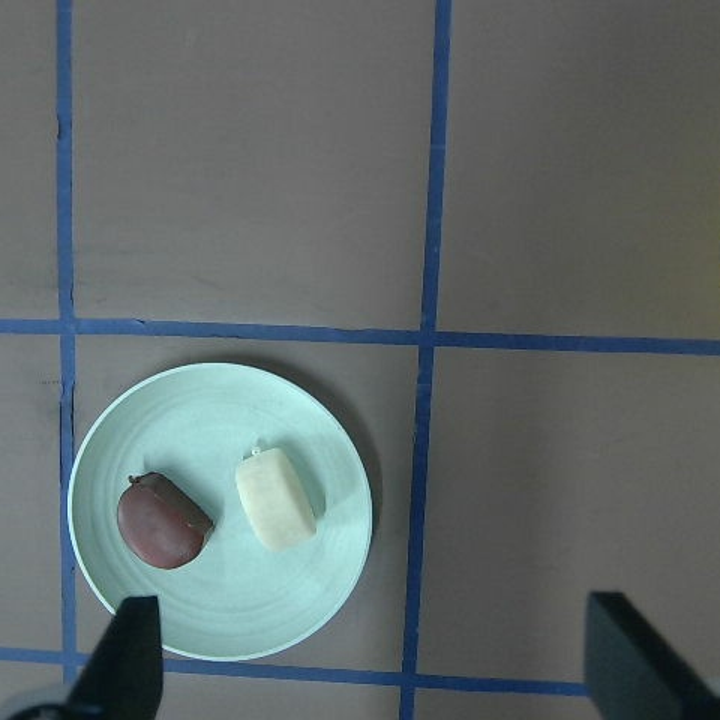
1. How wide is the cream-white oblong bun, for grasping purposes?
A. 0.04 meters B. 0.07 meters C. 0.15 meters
A
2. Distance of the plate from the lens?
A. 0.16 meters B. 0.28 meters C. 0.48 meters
C
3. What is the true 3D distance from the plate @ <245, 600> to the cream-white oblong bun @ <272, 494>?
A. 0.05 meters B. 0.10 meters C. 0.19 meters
B
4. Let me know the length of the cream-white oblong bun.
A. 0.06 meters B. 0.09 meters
A
